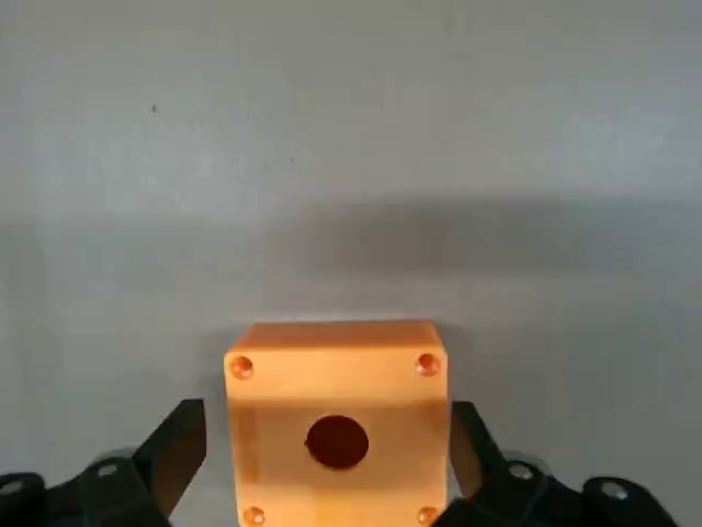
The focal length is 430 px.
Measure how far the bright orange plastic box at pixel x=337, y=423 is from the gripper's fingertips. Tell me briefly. Roughly 0.6 cm.
